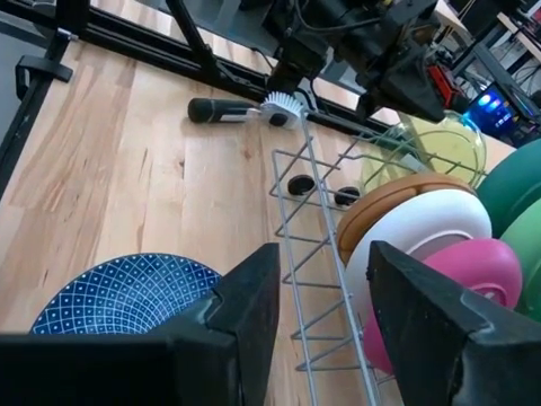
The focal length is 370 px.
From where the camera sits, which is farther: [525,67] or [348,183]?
[525,67]

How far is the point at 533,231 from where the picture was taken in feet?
1.571

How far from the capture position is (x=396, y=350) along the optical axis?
0.287ft

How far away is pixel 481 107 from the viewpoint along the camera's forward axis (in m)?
2.621

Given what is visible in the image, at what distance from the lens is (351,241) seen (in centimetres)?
41.3

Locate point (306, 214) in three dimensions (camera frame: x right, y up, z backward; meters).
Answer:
(0.057, -0.019, -0.574)

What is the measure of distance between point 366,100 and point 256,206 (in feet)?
0.698

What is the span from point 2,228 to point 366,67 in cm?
40.7

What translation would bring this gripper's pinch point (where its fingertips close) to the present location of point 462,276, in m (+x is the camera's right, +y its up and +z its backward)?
(0.166, -0.052, -0.228)

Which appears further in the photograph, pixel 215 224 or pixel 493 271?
pixel 215 224

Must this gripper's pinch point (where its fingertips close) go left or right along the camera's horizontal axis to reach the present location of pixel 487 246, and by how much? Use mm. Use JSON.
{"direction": "right", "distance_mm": 199}

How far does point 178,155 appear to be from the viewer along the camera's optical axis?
530 millimetres

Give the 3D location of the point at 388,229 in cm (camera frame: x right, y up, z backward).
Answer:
(12.4, -2.8, -37.5)

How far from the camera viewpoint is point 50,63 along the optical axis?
1.668 ft

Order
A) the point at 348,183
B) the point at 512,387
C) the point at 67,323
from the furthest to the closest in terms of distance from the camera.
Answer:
1. the point at 348,183
2. the point at 67,323
3. the point at 512,387

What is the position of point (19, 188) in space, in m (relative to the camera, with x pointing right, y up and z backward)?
(-0.264, 0.015, -0.398)

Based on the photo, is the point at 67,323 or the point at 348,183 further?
the point at 348,183

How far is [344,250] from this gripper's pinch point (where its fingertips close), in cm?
32.8

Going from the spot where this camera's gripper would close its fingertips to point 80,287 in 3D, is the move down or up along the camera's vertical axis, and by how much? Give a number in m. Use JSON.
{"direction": "down", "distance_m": 0.060}

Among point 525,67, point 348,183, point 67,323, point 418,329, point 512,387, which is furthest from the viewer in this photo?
point 525,67

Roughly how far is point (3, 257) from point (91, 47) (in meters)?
0.373

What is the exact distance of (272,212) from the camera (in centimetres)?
54.5

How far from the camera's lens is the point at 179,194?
0.489 meters

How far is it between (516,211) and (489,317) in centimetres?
58.9

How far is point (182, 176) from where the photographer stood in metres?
0.508

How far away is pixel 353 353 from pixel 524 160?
0.395 metres

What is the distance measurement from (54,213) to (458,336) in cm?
42.7
